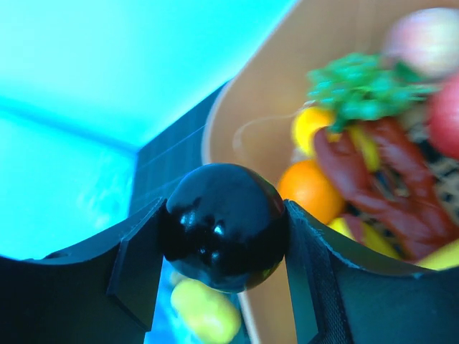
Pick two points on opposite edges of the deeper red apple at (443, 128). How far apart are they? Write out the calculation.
Real size ≈ 5.9 cm
Edges: (443, 83), (443, 153)
Size in the image = 153 − 83 = 70 px
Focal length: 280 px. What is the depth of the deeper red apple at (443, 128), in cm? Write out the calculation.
Depth = focal length × real size / size in the image = 280 × 5.9 / 70 = 23.6 cm
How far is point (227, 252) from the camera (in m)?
0.114
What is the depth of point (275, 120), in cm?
36.4
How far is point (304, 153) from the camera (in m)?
0.350
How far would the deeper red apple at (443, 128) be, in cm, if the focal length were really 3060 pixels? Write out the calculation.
Depth = focal length × real size / size in the image = 3060 × 5.9 / 70 = 257.9 cm
